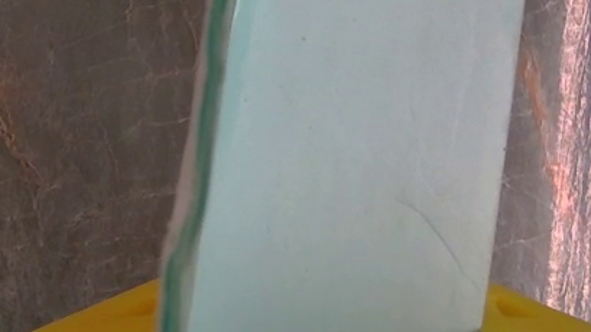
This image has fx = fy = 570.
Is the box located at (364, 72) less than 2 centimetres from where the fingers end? no
